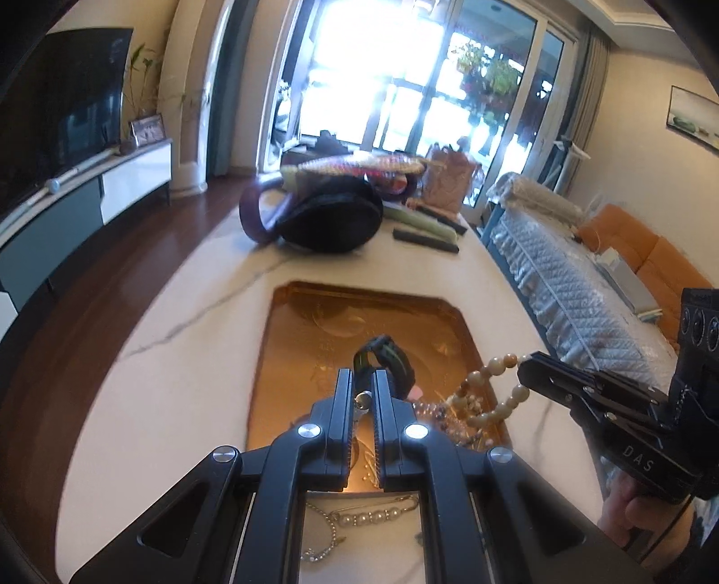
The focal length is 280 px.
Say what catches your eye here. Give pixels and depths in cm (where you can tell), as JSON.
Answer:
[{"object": "dark watch", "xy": [387, 357], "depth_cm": 22.6}, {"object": "white marble worktop", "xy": [180, 382], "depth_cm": 21.7}, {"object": "pearl pin", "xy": [372, 515], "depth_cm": 17.3}, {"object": "black round bag", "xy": [328, 220], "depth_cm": 37.0}, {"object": "quilted cover", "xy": [562, 279], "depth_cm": 93.4}, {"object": "thin chain", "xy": [325, 539]}]

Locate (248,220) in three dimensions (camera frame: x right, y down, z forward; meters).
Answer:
(-0.162, -0.122, 0.363)

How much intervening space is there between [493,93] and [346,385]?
2486 mm

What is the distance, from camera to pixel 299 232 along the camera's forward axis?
0.385 meters

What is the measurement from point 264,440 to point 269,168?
7.747 ft

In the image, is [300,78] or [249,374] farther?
[300,78]

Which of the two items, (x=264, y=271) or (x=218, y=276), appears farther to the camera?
(x=264, y=271)

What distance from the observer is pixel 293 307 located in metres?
0.331

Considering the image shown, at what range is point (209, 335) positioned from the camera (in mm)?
268

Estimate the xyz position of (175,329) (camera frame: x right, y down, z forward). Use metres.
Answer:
(-0.208, 0.028, 0.258)

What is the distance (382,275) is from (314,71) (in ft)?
11.485

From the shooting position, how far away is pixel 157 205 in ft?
4.069

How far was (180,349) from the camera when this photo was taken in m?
0.243

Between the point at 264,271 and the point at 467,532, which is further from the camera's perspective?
the point at 264,271

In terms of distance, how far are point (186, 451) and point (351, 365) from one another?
187mm

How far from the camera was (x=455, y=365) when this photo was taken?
32.0 cm

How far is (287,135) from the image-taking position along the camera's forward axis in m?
2.540

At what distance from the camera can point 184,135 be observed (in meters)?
1.146
